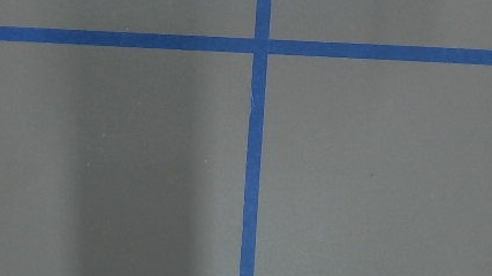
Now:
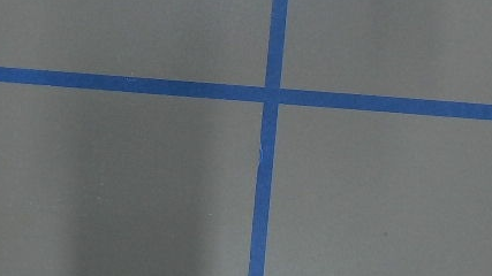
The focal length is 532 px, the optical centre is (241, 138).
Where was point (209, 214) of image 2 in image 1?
[204, 161]
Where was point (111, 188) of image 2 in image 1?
[111, 138]
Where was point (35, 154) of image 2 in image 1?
[38, 108]
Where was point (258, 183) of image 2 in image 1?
[250, 130]
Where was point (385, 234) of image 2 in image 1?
[371, 175]
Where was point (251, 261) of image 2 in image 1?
[246, 204]
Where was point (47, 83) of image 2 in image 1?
[47, 40]
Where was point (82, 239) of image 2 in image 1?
[86, 187]
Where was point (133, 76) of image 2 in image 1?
[128, 31]
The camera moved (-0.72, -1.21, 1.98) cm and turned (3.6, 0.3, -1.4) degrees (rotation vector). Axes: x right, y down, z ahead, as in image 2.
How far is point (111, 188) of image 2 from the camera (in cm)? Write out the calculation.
Match in image 1: (111, 138)
Lens distortion: small
Without the rotation = (111, 138) rotated by (-3.6, -0.3, 1.4) degrees = (107, 168)
Disparity in y = 168 − 188 = -20 px
Pixels from centre = 168 − 138 = 30 px
Depth = (focal length × move down − pixels from centre × move ahead) / disparity = (532 × (-1.21) − 30 × 1.98) / (-20) = (-643.72 − 59.4) / (-20) = -703.12 / (-20) = 35.2 cm
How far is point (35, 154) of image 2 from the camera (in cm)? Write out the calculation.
Match in image 1: (38, 108)
Lens distortion: small
Without the rotation = (38, 108) rotated by (-3.6, -0.3, 1.4) degrees = (36, 136)
Disparity in y = 136 − 154 = -18 px
Pixels from centre = 136 − 138 = -2 px
Depth = (focal length × move down − pixels from centre × move ahead) / disparity = (532 × (-1.21) − (-2) × 1.98) / (-18) = (-643.72 − (-3.96)) / (-18) = -639.76 / (-18) = 35.5 cm
